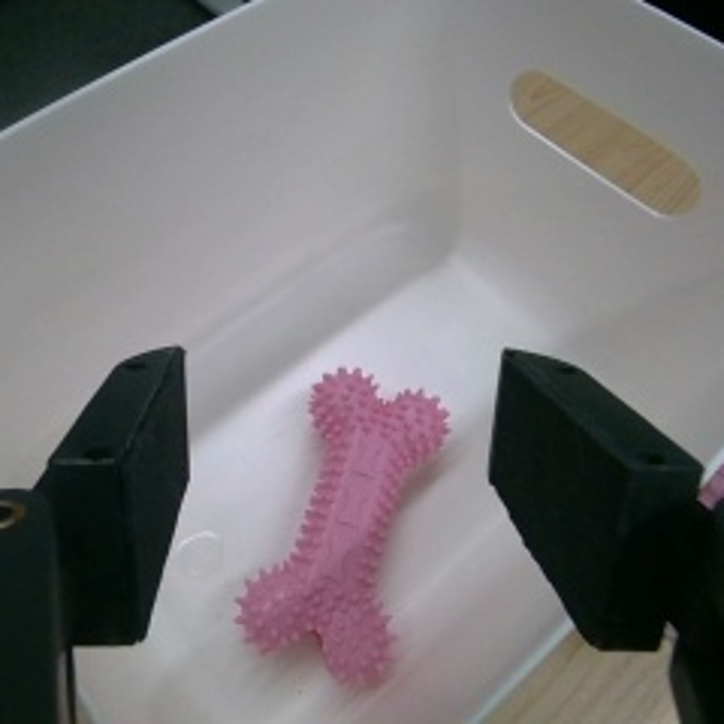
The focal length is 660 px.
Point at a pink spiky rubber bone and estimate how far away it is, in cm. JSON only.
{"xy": [312, 595], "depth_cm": 23.1}
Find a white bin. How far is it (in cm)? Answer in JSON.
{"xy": [288, 203], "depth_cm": 28.6}
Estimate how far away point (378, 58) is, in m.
0.260
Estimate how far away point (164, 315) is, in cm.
28.1
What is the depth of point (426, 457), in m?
0.285
